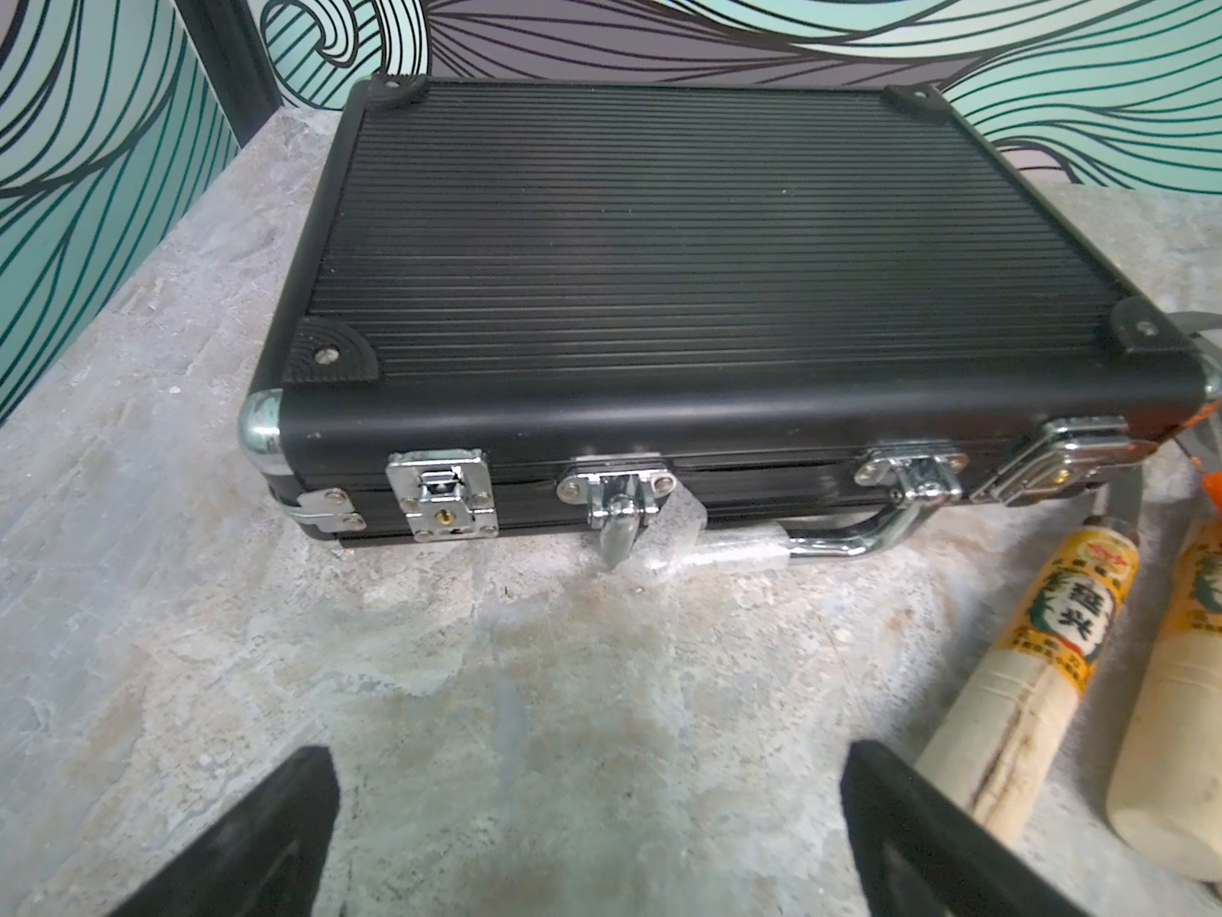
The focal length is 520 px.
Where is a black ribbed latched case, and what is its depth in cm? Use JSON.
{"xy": [742, 284], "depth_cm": 17.3}
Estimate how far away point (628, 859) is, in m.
0.14
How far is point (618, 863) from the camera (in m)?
0.14
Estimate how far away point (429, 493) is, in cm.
14.4
